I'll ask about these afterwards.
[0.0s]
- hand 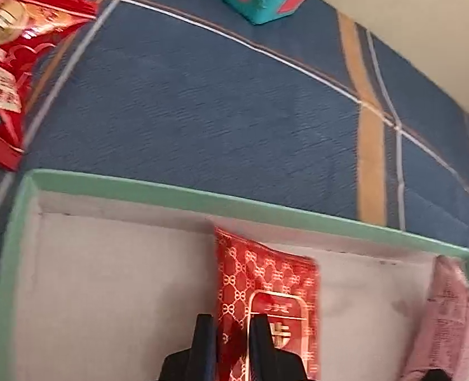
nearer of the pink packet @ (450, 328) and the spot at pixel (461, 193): pink packet @ (450, 328)
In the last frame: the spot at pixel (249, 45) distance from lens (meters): 0.23
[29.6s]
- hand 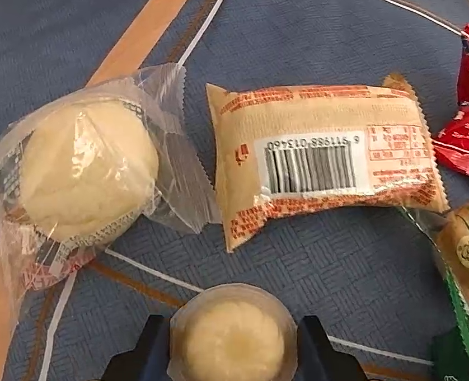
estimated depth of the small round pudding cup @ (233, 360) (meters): 0.08
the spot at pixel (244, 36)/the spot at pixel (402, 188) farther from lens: spot at pixel (244, 36)
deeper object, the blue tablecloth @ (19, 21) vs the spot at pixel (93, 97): blue tablecloth @ (19, 21)
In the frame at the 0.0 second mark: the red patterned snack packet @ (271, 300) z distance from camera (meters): 0.13
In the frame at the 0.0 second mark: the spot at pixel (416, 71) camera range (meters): 0.37
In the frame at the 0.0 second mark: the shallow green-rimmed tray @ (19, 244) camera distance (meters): 0.10
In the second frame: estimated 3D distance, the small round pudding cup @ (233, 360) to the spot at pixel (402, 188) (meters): 0.09
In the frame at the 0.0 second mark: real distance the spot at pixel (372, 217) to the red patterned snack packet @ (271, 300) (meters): 0.11
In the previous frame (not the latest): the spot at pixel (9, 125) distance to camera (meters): 0.12
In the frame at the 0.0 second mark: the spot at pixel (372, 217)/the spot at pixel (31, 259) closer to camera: spot at pixel (31, 259)
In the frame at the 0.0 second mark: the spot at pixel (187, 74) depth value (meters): 0.19
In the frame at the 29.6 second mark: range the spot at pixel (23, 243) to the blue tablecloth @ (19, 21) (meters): 0.20
